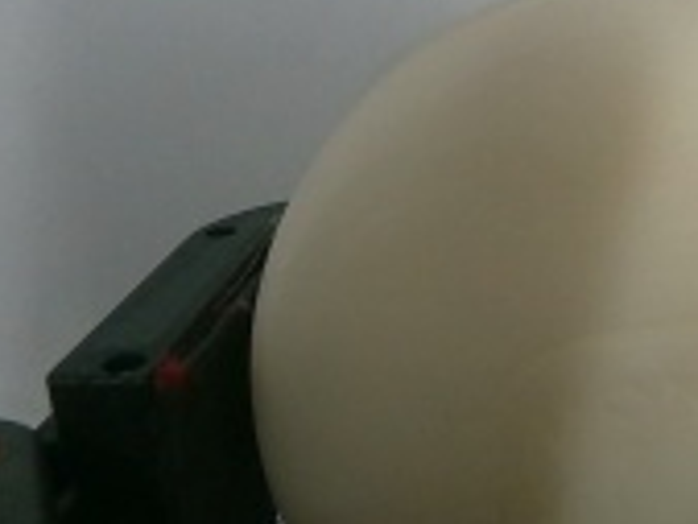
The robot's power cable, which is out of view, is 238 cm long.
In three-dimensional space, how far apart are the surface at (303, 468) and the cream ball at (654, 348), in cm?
3.2 centimeters
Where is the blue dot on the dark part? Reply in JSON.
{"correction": "the dot is red, not blue", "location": "near the front top edge of the dark part"}
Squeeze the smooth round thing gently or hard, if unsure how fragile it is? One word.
Gently
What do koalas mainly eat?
Eucalyptus leaves
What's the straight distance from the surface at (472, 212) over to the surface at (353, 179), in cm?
1.1 centimeters
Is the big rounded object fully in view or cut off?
Cut off by the frame
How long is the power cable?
238 cm
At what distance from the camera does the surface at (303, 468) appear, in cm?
8.0 centimeters
